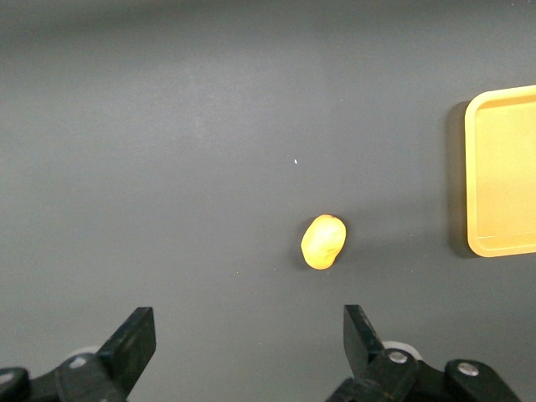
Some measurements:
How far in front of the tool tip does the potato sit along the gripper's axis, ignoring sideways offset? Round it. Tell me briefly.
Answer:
Approx. 34 cm.
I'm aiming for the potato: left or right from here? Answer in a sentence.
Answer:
I'm going with right.
